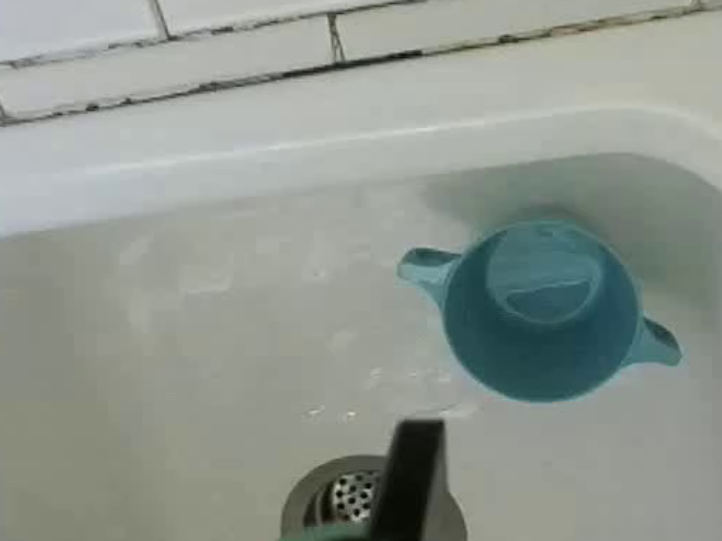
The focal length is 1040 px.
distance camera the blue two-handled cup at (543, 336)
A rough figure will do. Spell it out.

five hundred forty millimetres

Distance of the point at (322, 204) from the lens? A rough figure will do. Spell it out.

five hundred sixty-three millimetres

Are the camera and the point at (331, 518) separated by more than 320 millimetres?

yes

